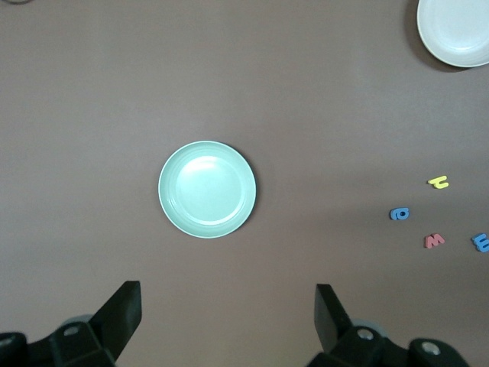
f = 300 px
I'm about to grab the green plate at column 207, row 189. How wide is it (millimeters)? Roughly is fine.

201

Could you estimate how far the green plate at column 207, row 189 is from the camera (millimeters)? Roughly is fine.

622

